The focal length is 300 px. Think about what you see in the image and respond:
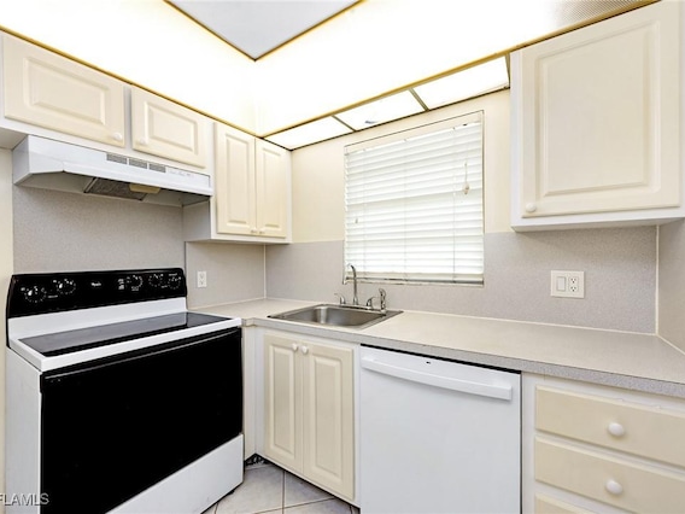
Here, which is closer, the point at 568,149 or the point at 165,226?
the point at 568,149

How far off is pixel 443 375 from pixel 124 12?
7.84 feet

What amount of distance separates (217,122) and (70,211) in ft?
3.01

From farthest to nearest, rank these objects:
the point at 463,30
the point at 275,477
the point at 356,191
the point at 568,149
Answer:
the point at 356,191, the point at 275,477, the point at 463,30, the point at 568,149

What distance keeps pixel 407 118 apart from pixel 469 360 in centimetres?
149

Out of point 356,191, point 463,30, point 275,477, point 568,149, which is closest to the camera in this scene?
point 568,149

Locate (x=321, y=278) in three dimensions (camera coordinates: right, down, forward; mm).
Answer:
(-156, 162, 2290)

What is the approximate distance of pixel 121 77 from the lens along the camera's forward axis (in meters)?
1.48

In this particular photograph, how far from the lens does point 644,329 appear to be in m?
1.24

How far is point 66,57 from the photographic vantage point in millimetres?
1320

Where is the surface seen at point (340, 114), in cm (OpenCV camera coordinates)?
(-1, -87, 181)

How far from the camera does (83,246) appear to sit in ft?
5.30

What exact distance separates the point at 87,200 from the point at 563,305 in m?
2.50

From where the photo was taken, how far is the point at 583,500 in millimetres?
901

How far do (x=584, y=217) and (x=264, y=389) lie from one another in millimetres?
1771

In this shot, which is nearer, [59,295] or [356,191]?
[59,295]

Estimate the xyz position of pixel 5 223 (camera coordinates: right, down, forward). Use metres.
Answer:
(-1.50, -0.15, 1.39)

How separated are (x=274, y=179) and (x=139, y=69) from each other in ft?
3.15

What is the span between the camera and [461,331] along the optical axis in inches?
53.9

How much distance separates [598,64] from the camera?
1052mm

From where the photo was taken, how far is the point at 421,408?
3.89 feet

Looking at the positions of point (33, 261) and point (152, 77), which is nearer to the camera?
point (33, 261)

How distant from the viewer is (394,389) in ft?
4.11
